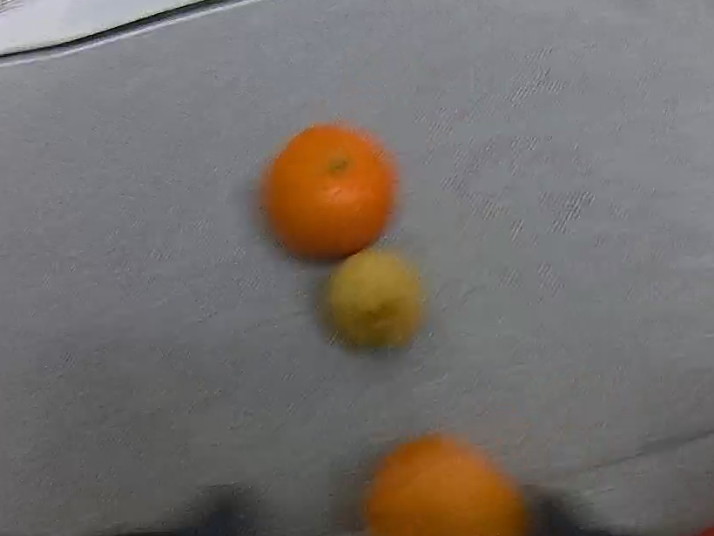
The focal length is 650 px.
(1) If this photo were rotated 180 degrees, which would then sit nearer the top edge, the yellow-green fruit located at 374,298 or the orange located at 446,514?
Solution: the orange
(2) With y measured upward from the image's bottom edge, is the y of the orange located at 446,514 greater than the y of the yellow-green fruit located at 374,298?
Solution: no
